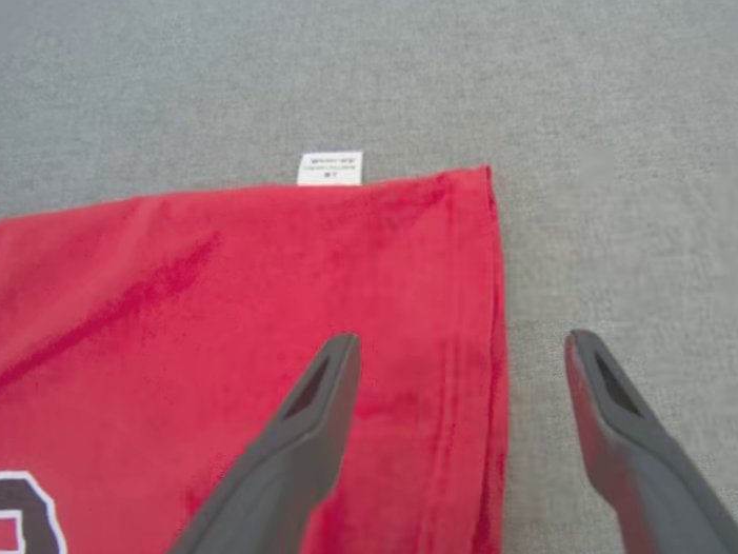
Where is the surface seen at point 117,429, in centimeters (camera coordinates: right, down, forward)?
(-9.1, 5.6, 20.5)

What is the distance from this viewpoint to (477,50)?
25.1cm

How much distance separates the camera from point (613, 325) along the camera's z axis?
18.0 centimetres

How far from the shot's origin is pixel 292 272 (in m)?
0.216

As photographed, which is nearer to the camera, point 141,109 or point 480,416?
point 480,416

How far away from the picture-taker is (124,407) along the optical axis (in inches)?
8.21

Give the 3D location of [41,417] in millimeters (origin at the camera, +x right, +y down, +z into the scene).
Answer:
(-120, 53, 213)

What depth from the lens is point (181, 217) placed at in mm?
231

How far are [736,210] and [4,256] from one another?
298 mm

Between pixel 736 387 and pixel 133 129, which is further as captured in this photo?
pixel 133 129

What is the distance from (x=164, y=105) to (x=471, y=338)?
0.183 metres

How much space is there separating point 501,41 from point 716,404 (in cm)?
19.2

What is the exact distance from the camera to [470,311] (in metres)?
0.193

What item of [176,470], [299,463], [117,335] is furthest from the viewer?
[117,335]

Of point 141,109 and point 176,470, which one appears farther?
point 141,109

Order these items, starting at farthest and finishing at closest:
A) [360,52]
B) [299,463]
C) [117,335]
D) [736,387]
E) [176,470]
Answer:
[360,52] > [117,335] > [176,470] > [736,387] > [299,463]

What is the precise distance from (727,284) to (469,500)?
13.0 cm

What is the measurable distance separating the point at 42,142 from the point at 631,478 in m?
0.291

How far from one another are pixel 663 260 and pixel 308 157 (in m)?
0.155

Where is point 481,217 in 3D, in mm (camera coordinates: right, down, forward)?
(45, -24, 207)

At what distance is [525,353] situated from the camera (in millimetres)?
184

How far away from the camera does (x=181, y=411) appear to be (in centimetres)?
20.3

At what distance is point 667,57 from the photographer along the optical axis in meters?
0.231
